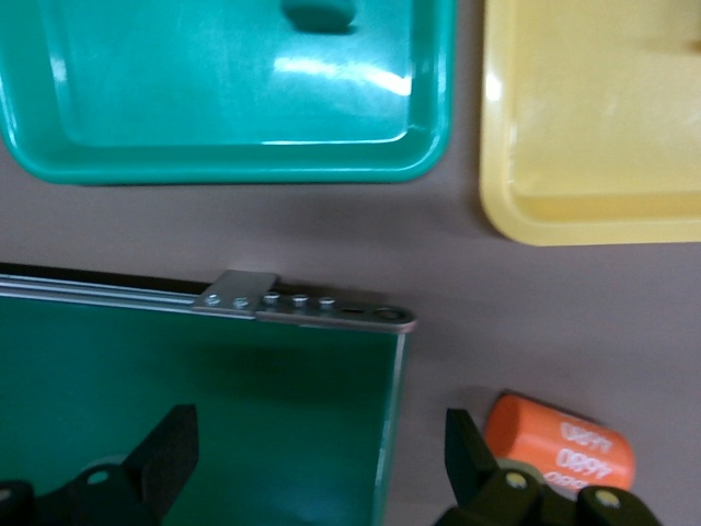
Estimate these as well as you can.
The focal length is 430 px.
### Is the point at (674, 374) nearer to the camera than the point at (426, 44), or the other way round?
The point at (426, 44).

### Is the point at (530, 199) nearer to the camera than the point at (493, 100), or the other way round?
The point at (493, 100).

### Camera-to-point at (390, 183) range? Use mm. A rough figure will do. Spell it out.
Two hundred sixty-two millimetres.

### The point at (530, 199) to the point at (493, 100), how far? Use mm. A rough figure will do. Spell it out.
Sixty-seven millimetres.

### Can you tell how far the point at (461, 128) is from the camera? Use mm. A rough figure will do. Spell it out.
Two hundred fifty-one millimetres.

